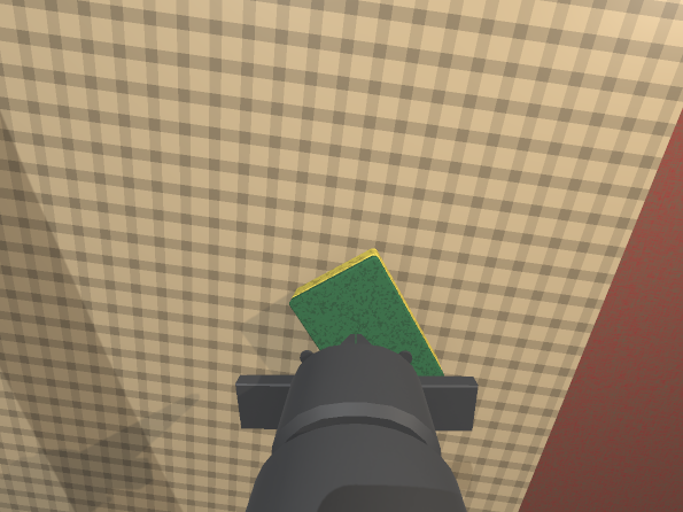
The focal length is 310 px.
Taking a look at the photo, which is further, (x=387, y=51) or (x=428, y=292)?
(x=428, y=292)

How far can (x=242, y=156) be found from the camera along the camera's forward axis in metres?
0.204

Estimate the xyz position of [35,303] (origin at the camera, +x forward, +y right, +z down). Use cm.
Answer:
(24.4, -23.7, 3.7)

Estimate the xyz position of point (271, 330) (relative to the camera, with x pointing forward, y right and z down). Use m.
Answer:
(0.238, -0.054, 0.057)

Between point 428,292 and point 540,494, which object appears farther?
point 540,494

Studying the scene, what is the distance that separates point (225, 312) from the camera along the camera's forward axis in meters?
0.236

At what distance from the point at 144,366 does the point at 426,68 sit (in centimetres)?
30.1

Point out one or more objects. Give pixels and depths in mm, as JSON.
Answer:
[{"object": "sponge", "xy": [363, 311], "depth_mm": 202}]

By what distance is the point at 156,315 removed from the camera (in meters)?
0.240

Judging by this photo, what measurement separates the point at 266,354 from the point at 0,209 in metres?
0.214

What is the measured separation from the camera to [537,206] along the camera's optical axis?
7.88 inches

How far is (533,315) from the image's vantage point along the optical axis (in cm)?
22.1

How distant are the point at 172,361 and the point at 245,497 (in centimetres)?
15.3

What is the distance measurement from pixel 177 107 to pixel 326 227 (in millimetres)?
120

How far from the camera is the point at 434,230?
20.9cm

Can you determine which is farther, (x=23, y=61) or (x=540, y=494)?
(x=540, y=494)

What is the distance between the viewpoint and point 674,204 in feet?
2.577

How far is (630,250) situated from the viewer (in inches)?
32.47
